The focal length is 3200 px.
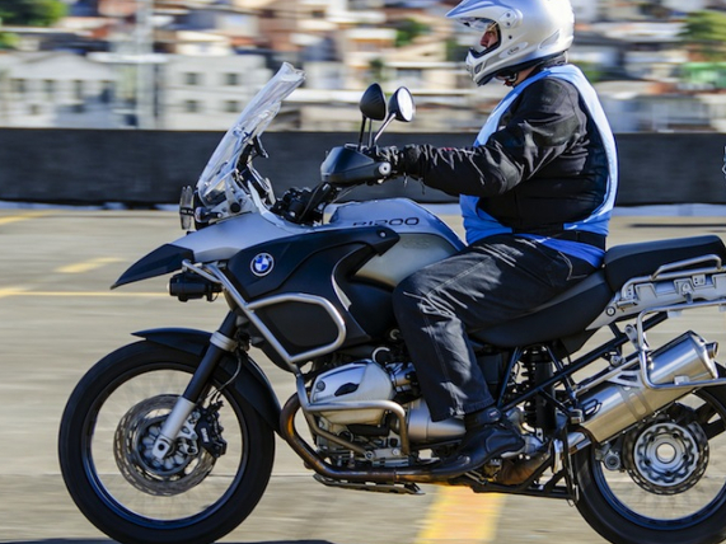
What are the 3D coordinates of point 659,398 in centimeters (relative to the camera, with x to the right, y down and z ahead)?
(101, 43, 1087)

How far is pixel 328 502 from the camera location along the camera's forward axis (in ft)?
41.2

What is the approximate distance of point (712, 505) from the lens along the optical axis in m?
11.1

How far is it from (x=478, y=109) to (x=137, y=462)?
99.0ft

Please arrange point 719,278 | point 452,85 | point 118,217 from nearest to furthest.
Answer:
point 719,278, point 118,217, point 452,85

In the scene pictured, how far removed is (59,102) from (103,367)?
33.2 meters

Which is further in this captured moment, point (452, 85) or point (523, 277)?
point (452, 85)

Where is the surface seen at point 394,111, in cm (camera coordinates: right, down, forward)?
(10, -51, 1015)

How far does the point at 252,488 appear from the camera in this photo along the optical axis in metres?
11.3

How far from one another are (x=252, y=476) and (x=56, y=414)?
484 centimetres

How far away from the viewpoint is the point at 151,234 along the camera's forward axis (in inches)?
1236

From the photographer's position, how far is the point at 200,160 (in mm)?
36347

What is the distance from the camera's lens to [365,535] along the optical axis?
458 inches

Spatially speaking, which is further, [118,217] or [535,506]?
[118,217]

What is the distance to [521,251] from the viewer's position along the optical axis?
10.9m

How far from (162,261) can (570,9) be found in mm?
1643

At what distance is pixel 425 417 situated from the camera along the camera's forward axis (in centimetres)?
1081

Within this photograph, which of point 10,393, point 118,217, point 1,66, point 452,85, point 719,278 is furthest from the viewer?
point 1,66

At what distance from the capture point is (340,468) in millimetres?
11030

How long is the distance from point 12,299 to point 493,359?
12.9m

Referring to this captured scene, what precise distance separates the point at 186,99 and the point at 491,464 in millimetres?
35197

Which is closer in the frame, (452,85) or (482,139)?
(482,139)

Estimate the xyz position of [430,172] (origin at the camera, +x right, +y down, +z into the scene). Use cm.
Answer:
(22, -33, 1045)
